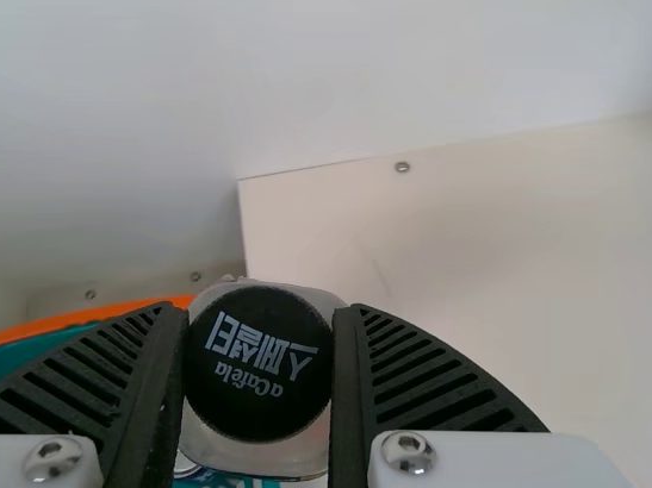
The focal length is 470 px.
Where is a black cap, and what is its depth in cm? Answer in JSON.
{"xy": [260, 344], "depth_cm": 11.2}
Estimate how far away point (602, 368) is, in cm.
36.8
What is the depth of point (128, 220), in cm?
51.4
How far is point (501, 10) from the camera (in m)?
0.362
